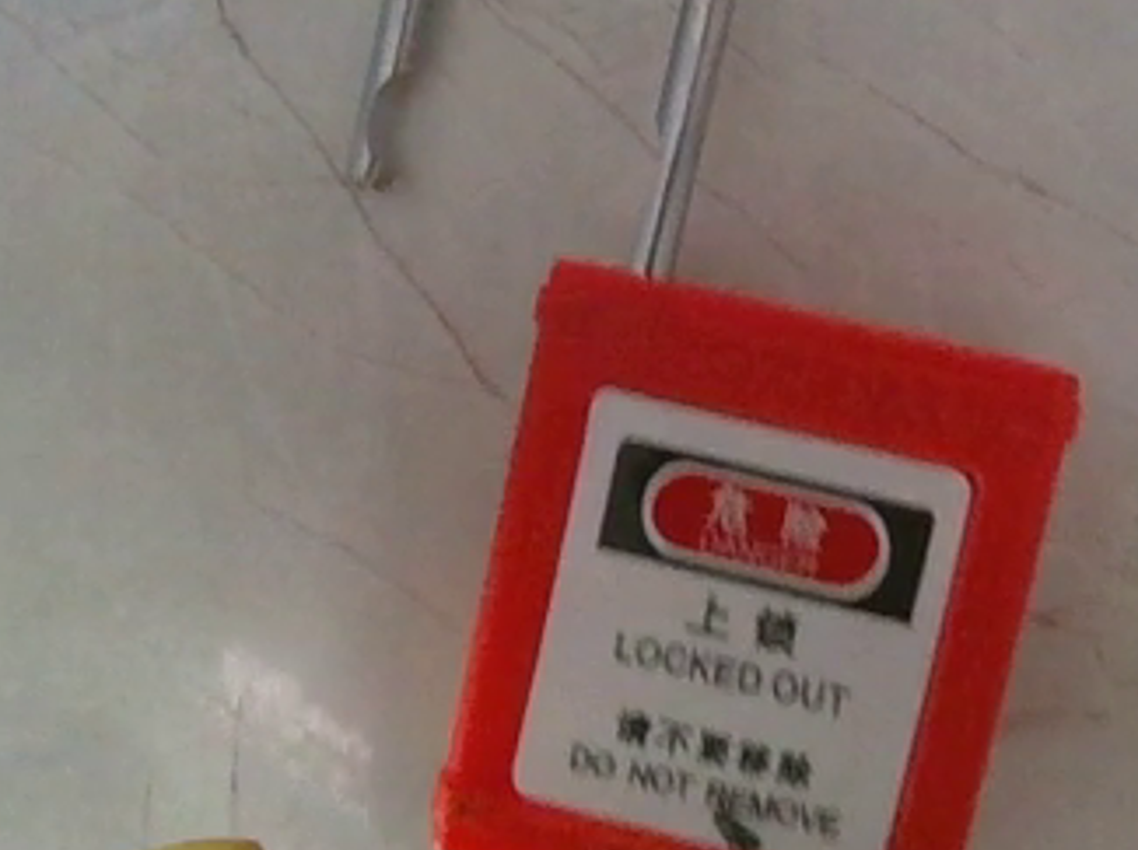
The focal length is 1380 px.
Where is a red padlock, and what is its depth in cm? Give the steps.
Pixel: (772, 529)
Edges: (535, 356), (1062, 456)
Apparent size = √((1062 - 535)² + (456 - 356)²) = 536 px
Real size ≈ 3.7 cm
Depth = focal length × real size / apparent size = 1380 × 3.7 / 536 = 9.5 cm
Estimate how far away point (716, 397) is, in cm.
9.6
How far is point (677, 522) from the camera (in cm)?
9.7
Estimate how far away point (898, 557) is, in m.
0.10
